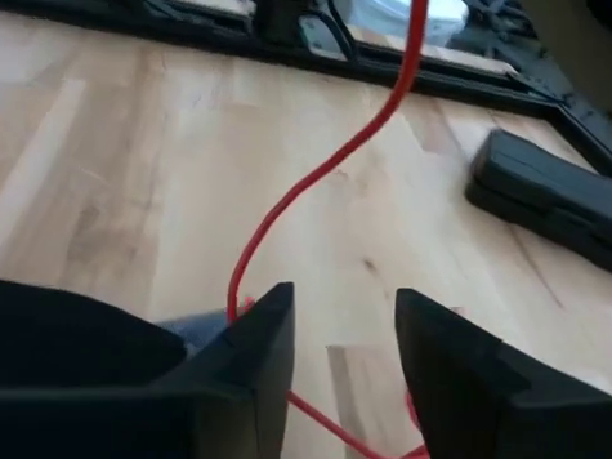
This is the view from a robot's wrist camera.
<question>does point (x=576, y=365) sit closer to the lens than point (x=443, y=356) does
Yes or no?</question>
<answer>no</answer>
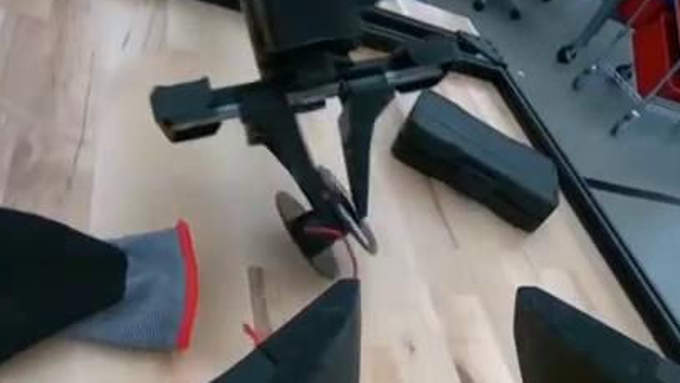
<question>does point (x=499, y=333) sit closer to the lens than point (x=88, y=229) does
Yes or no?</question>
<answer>no</answer>
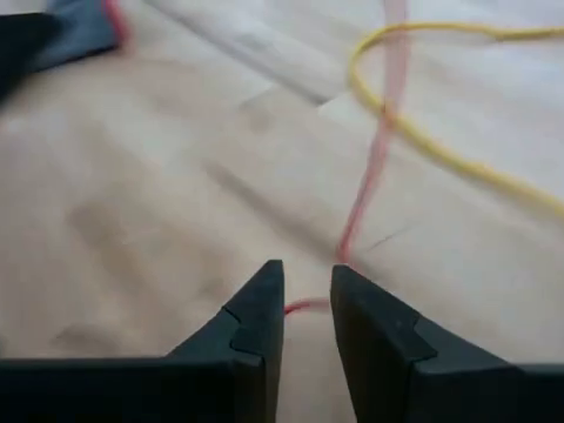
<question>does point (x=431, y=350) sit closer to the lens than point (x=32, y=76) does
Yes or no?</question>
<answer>yes</answer>
